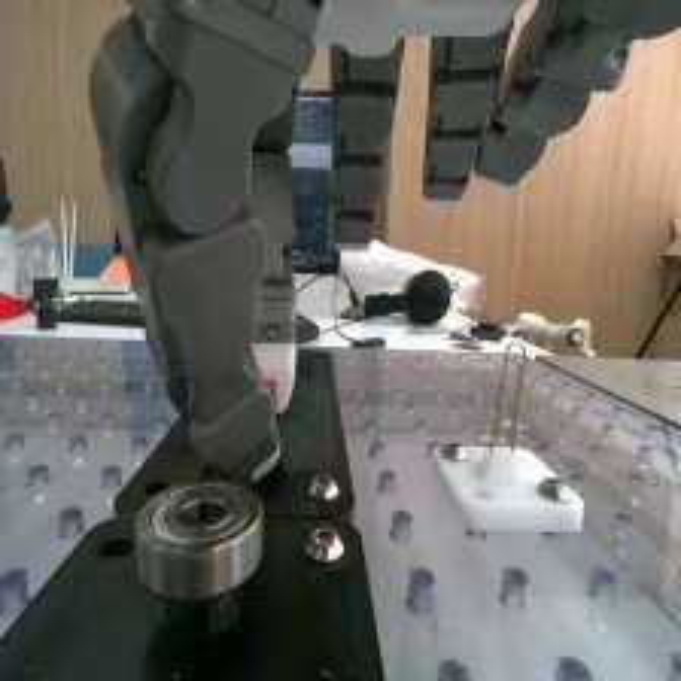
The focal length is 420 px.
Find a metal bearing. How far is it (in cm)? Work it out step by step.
Position in the image: (202, 542)
Edges: (138, 542), (259, 542)
Apparent size = 259 − 138 = 121 px
Real size ≈ 2.1 cm
Depth = focal length × real size ÷ apparent size = 420 × 2.1 ÷ 121 = 7.3 cm
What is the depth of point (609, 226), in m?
2.633
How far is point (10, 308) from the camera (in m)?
0.789
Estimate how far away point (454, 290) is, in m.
1.031
